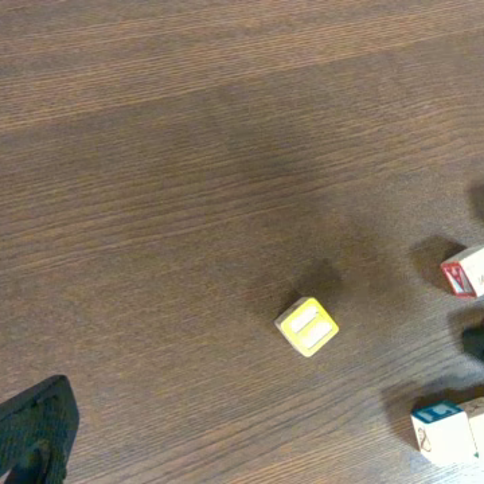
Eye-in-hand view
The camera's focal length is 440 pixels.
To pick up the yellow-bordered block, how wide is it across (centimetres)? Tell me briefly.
Close to 3.1 cm.
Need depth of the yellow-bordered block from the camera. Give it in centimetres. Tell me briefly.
Looks like 29.3 cm.
